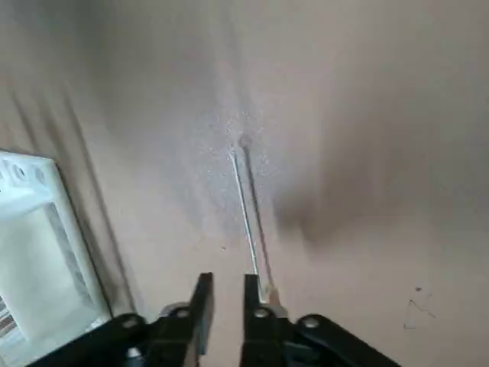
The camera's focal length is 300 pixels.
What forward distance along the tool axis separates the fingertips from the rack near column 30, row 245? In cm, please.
12.1 centimeters in the pointing direction.
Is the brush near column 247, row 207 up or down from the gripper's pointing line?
Move up.
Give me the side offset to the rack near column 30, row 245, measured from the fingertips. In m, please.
It comes to 0.195 meters to the left.
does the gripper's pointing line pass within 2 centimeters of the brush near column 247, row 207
No.
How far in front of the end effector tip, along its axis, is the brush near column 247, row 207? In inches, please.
Looks like 1.0 inches.
